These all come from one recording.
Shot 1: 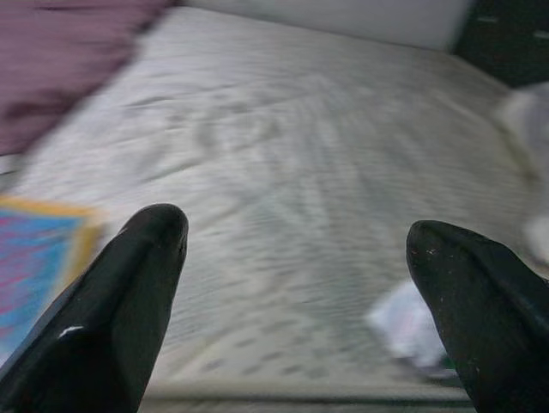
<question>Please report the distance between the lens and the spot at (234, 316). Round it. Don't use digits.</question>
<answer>twenty-seven centimetres</answer>
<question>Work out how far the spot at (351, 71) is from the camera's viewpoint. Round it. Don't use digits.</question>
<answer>ninety-two centimetres</answer>
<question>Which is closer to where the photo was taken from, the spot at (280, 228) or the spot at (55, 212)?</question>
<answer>the spot at (55, 212)</answer>
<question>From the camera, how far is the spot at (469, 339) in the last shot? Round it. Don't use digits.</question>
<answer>seven centimetres</answer>
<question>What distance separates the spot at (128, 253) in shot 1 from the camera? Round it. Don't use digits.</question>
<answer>seven centimetres</answer>
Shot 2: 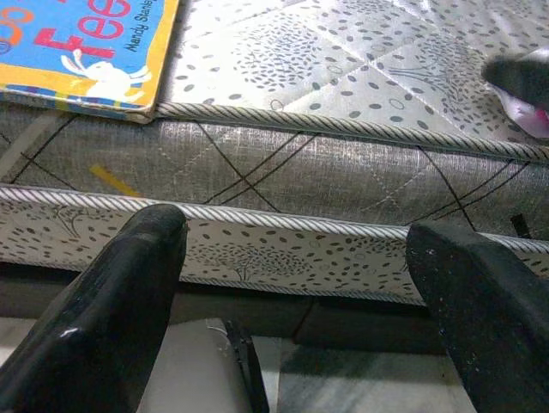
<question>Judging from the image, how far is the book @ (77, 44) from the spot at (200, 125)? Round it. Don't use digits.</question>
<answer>nine centimetres</answer>
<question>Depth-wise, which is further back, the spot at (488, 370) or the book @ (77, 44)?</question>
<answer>the book @ (77, 44)</answer>
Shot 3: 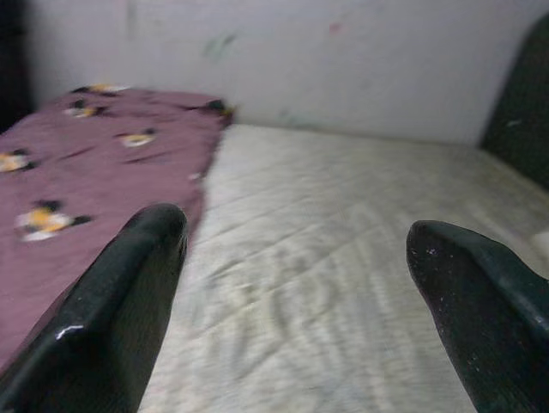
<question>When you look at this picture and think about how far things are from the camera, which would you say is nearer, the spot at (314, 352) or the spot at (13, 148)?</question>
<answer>the spot at (314, 352)</answer>
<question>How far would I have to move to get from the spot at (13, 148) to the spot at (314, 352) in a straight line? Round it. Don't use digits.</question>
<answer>ninety-one centimetres</answer>
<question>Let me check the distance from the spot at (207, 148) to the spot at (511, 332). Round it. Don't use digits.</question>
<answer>one hundred three centimetres</answer>
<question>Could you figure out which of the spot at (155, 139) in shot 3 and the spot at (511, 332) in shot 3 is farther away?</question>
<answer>the spot at (155, 139) in shot 3</answer>
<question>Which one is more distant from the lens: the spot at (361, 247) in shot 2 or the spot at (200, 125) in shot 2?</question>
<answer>the spot at (361, 247) in shot 2</answer>
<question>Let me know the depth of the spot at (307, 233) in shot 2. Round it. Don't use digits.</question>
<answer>twenty-six centimetres</answer>
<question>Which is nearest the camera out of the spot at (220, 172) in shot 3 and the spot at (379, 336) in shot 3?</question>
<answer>the spot at (379, 336) in shot 3</answer>
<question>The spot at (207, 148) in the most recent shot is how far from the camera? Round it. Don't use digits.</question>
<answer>one hundred four centimetres</answer>
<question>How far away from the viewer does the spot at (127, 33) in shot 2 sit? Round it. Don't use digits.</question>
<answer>twenty-three centimetres</answer>
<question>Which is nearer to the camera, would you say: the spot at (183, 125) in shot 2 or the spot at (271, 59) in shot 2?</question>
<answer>the spot at (183, 125) in shot 2</answer>
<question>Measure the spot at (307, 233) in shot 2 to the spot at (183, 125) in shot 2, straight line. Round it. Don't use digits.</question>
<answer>twelve centimetres</answer>
